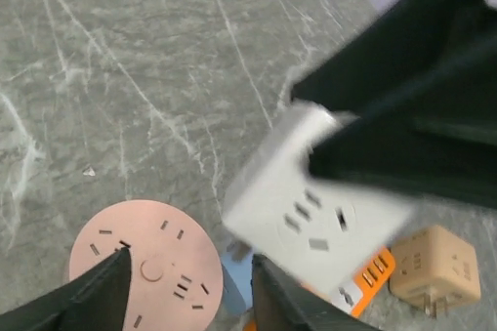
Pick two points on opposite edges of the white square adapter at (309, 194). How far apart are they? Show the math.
Real size ≈ 6.3 cm
Edge pixels: (254, 153), (380, 248)
Size in the image = √((380 − 254)² + (248 − 153)²) = 158 px
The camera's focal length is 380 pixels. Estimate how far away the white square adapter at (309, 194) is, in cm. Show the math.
Distance = focal length × real size / size in the image = 380 × 6.3 / 158 = 15.2 cm
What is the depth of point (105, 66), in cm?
33.7
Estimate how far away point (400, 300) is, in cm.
36.8
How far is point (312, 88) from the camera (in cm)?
18.8
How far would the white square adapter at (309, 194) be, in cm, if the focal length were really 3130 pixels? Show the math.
Distance = focal length × real size / size in the image = 3130 × 6.3 / 158 = 124.8 cm
